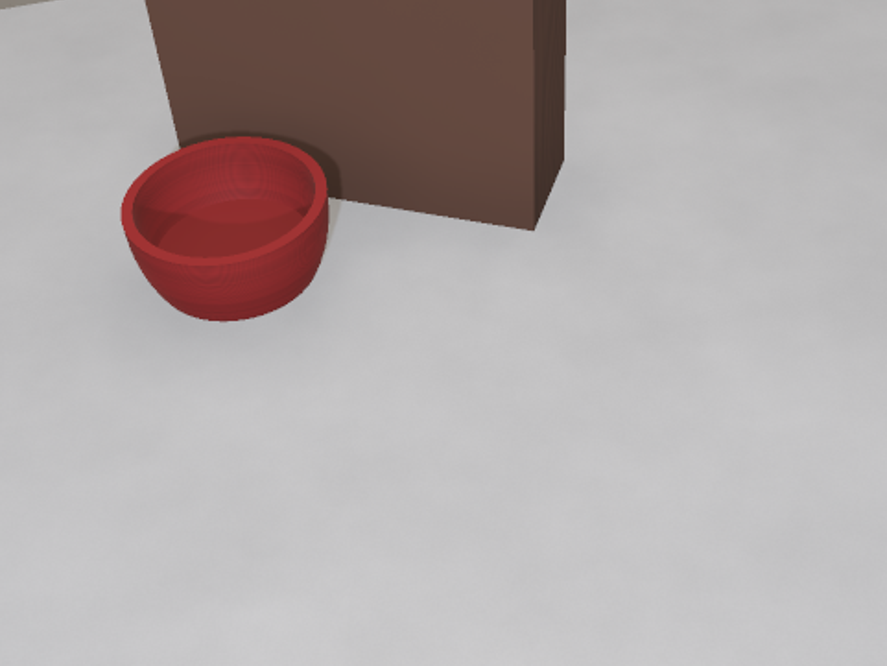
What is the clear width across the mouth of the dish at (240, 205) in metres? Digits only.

0.065

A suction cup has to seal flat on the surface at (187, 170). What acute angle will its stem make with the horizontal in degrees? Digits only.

3

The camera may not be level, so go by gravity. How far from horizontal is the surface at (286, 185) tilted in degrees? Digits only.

81

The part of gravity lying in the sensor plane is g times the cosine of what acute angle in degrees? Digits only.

44

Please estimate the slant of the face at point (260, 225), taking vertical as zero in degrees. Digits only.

90

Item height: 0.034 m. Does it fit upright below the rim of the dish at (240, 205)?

No

